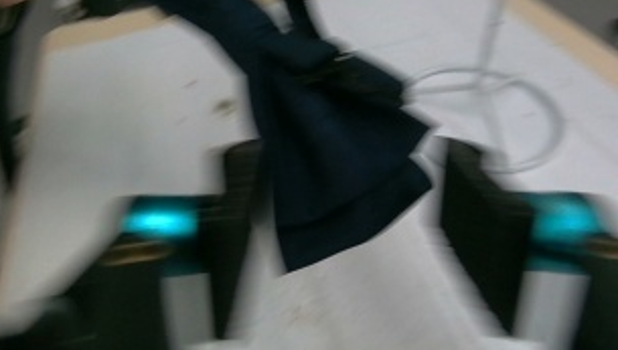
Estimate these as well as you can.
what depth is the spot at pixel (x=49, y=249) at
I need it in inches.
Roughly 11.9in from the viewpoint.
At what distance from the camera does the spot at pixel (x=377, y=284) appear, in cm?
27.4cm.
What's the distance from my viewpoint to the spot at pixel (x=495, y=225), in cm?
It's about 7.6cm away.
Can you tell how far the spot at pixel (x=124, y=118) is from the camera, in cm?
About 39.2cm.
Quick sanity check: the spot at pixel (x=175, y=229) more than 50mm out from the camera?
yes
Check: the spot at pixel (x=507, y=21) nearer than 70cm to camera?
yes
